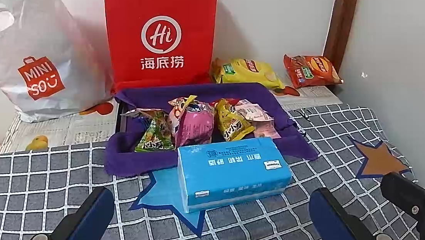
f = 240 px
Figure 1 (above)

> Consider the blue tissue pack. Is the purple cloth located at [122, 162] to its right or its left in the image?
left
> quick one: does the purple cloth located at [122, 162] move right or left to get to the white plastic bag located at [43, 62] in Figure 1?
left
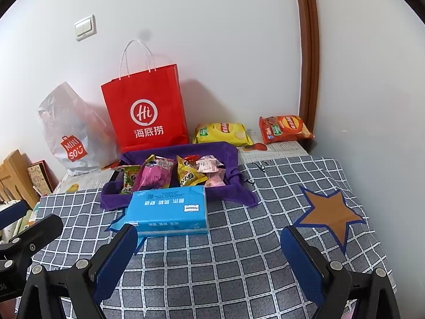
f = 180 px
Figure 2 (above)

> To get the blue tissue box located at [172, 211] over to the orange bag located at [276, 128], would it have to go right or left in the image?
right
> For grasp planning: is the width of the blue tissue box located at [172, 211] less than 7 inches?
yes
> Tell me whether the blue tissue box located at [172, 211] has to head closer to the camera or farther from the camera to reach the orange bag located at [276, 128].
farther
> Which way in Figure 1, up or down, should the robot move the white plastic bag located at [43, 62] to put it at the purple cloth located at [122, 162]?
down
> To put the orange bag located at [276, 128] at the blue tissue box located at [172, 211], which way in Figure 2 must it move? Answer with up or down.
down
